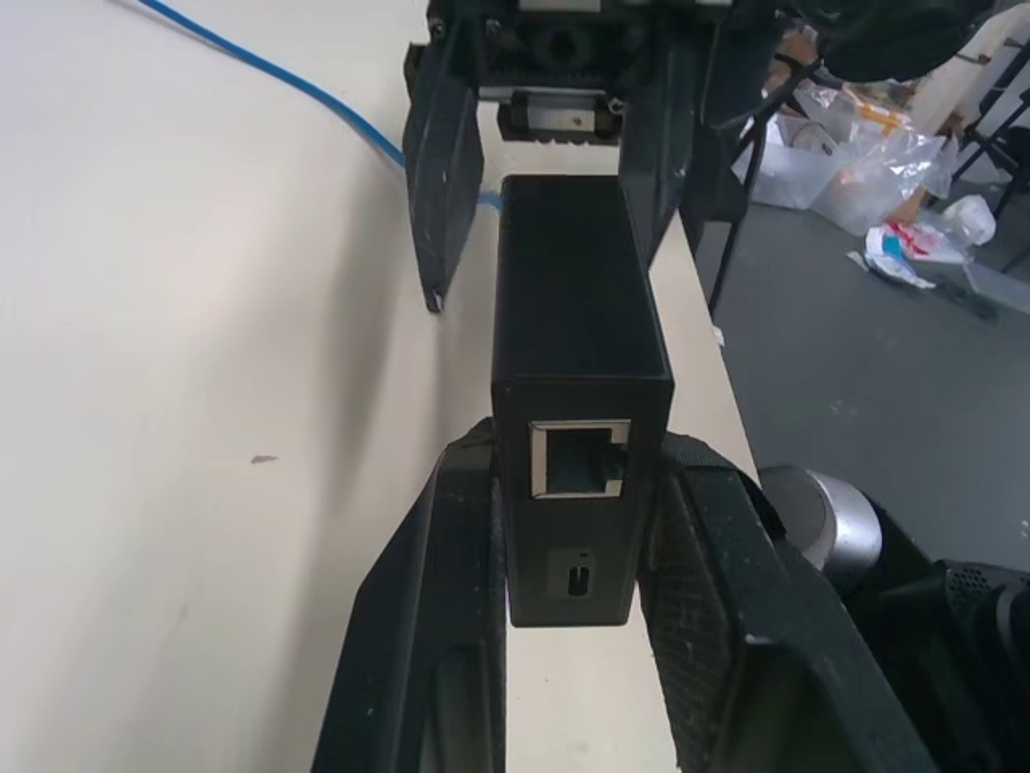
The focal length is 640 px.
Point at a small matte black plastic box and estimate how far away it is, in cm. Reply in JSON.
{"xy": [578, 314], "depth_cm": 7.9}
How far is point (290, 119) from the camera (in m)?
0.318
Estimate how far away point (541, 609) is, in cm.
9.8
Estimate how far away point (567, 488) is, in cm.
8.2
